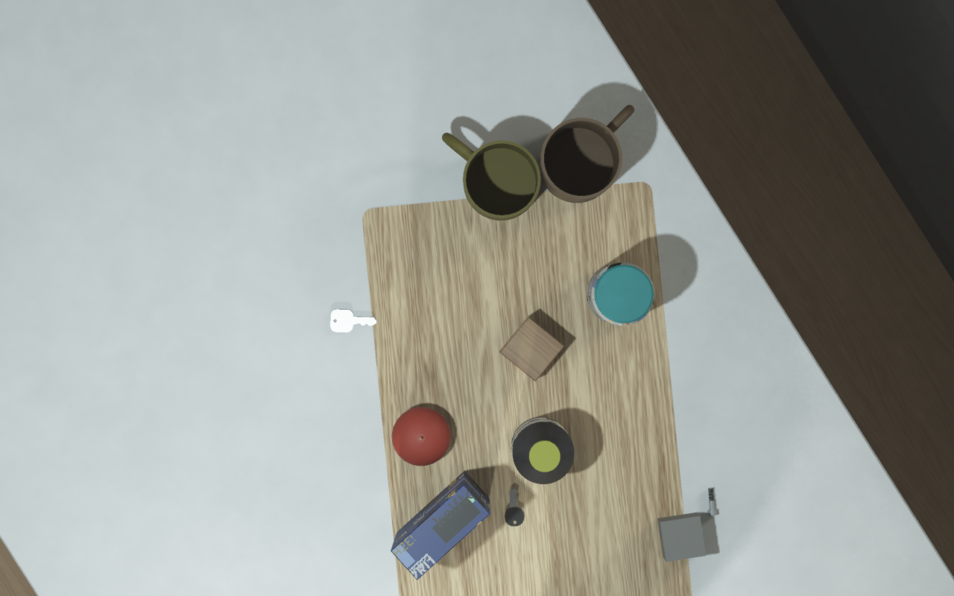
Which of the surface at x=861, y=103 or the jar at x=620, y=293 is the shorter distance from the camera?
jar at x=620, y=293
How far from the camera would you say the bottle at x=542, y=451 is (centimetres)? Digits only.
235
Estimate the camera's range to the mug at x=582, y=158. Give it in centimetres. Digits only.
249
